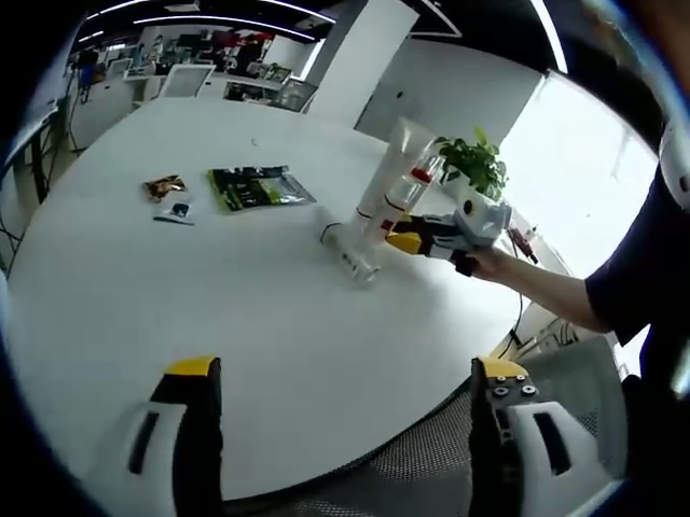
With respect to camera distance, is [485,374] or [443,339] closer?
[485,374]

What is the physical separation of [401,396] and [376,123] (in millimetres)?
3827

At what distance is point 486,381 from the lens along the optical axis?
74mm

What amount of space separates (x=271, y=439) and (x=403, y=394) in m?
0.132

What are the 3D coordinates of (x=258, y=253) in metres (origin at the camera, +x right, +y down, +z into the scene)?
(-0.102, -0.006, 0.240)

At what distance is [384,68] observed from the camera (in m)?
2.172

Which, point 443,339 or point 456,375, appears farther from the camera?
point 443,339

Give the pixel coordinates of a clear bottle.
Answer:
(350, 256)

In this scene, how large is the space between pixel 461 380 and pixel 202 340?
0.287 meters

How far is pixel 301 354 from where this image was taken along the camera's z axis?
0.182 metres

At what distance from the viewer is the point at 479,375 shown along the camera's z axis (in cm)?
8.6

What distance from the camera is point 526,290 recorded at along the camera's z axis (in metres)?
0.302

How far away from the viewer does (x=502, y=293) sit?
468 mm

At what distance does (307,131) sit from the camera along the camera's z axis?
0.696m

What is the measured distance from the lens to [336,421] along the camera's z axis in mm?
151

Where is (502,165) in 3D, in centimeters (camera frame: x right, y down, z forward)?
(78.3, -47.7, 89.4)

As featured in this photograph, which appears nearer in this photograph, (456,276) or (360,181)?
(456,276)

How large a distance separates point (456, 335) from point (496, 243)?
681 millimetres
